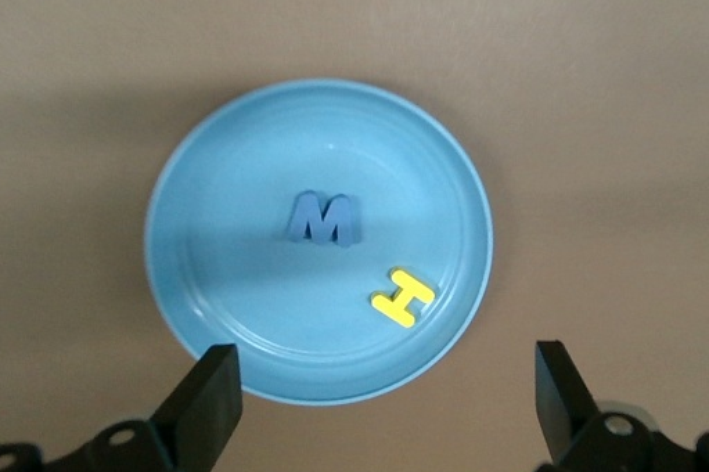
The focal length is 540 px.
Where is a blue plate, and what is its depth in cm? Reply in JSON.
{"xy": [237, 271], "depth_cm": 32.2}
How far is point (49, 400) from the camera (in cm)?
33.1
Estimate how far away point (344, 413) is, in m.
0.357
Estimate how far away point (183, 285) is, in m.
0.312
